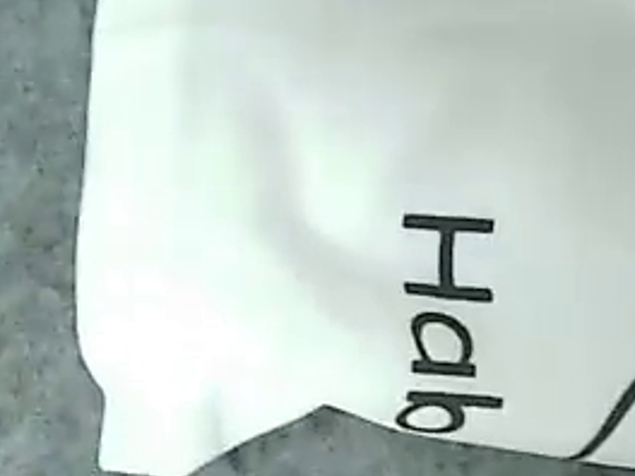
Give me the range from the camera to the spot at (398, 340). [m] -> Approximately 0.229 m.
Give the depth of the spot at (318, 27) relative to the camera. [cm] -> Approximately 22.2 cm.
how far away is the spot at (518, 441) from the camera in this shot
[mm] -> Approximately 233 mm.
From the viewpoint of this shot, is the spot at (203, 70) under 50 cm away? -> Yes.
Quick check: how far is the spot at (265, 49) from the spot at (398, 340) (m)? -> Approximately 0.065 m.
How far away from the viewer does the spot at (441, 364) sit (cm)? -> Approximately 23.0 cm.
